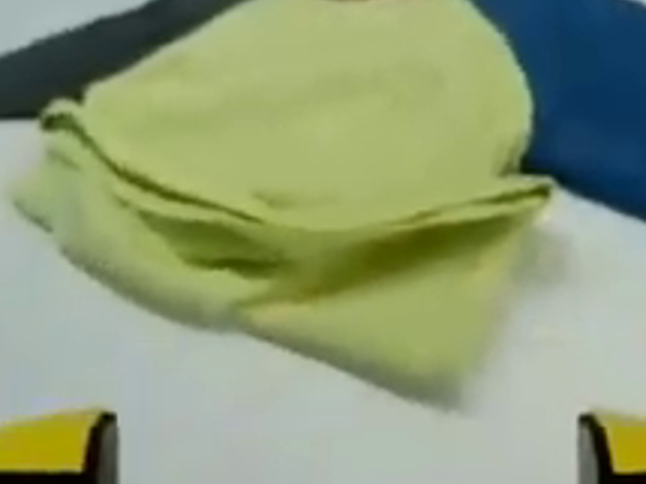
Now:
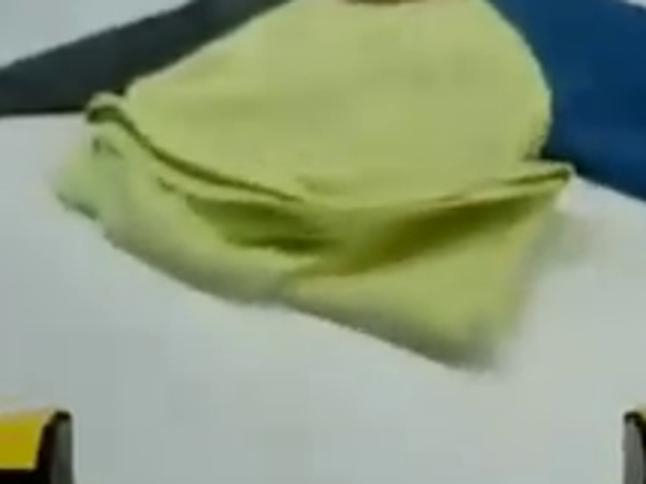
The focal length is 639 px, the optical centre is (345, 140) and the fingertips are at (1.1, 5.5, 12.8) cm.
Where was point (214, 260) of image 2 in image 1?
[169, 281]
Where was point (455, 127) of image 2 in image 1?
[427, 137]
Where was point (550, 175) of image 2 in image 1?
[529, 191]
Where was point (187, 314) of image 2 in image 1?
[142, 338]
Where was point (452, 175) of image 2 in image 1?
[422, 192]
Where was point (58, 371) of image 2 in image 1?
[17, 394]
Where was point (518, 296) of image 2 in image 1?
[491, 325]
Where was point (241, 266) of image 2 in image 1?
[196, 288]
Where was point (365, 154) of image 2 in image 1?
[330, 167]
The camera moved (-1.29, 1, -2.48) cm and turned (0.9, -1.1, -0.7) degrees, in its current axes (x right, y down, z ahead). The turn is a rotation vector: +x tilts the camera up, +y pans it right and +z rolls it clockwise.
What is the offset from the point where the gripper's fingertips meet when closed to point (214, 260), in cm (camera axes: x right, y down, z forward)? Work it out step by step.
In image 1: (169, 281)
Lens distortion: too large to triangulate
Estimated depth ≈ 32.3 cm
Right of the camera ≈ -6.8 cm
Down from the camera ≈ 6.2 cm
From the fingertips = (right, down, depth) − fingertips = (-6.8, 6.2, 32.3) − (1.1, 5.5, 12.8) = (-7.9, 0.7, 19.5) cm
Would closing now pinch that exact spot? no
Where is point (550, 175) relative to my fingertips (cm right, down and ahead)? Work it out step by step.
In image 1: (529, 191)
Lens distortion: small
Without the rotation = (529, 191) rotated by (-0.9, 1.1, 0.7) degrees = (542, 204)
Disparity in y = 204 − 175 = 29 px
Pixels from centre = 204 − 140 = 64 px
Depth = (focal length × move down − pixels from centre × move ahead) / disparity = (639 × 1 − 64 × (-2.48)) / 29 = (639 − (-158.72)) / 29 = 797.72 / 29 = 27.5 cm
Right of the camera ≈ 9.1 cm
Down from the camera ≈ 1.5 cm
From the fingertips = (right, down, depth) − fingertips = (9.1, 1.5, 27.5) − (1.1, 5.5, 12.8) = (8.0, -4.0, 14.7) cm
Would closing now pinch that exact spot? no
